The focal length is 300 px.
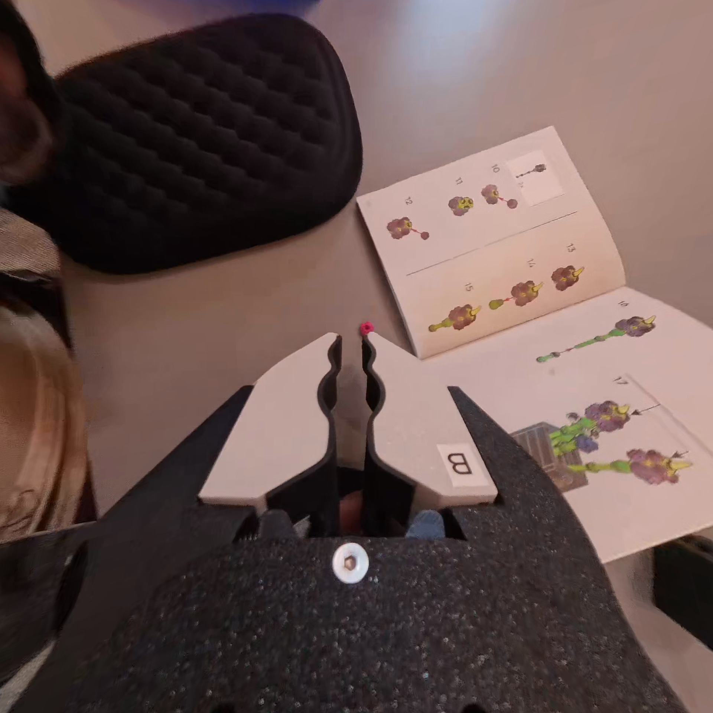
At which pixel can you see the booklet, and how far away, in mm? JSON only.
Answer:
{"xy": [540, 308], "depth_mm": 159}

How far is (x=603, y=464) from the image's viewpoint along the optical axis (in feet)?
0.36

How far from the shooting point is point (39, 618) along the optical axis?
144mm

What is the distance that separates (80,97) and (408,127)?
18.3 cm

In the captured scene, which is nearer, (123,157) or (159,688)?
(159,688)

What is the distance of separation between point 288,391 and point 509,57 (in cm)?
23.5

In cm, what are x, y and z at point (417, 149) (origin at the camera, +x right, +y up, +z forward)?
(3.6, 12.1, 17.5)

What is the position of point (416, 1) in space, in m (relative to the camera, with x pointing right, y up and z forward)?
(0.037, 0.218, 0.183)

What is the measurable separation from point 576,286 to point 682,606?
15.7 centimetres

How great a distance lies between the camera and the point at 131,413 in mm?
168

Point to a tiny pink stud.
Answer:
(366, 328)

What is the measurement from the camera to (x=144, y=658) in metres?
0.04

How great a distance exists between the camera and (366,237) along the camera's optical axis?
172 mm

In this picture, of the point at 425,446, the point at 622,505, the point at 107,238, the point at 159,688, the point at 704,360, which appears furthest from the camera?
the point at 107,238

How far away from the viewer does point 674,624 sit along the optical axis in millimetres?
148

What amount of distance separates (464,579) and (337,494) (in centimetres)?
10.7

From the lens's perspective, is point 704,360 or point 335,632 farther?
point 704,360

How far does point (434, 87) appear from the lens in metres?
0.18

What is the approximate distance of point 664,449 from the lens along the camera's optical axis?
0.11m
